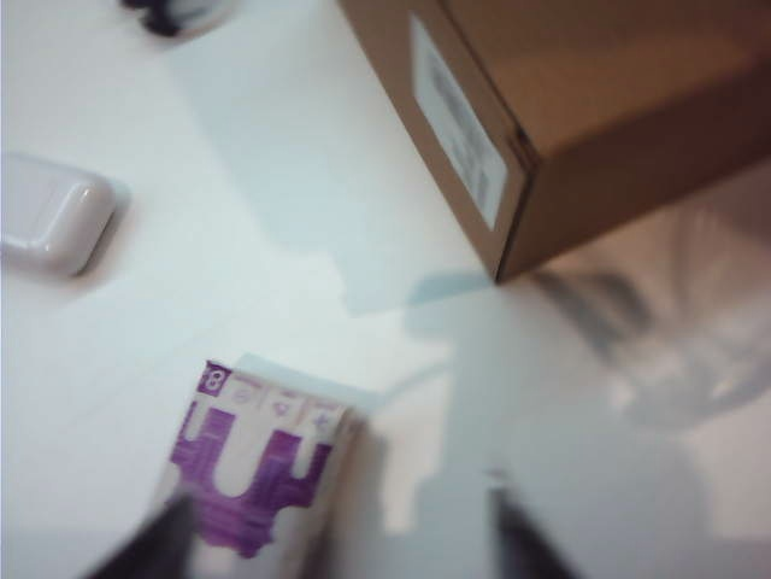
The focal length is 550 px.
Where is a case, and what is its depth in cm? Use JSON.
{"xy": [51, 215], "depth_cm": 21.5}
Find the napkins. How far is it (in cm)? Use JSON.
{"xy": [260, 471], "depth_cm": 16.1}
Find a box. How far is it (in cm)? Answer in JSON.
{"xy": [578, 107], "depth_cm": 12.9}
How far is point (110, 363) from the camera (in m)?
0.213
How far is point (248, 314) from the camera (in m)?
0.214
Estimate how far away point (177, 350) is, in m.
0.212
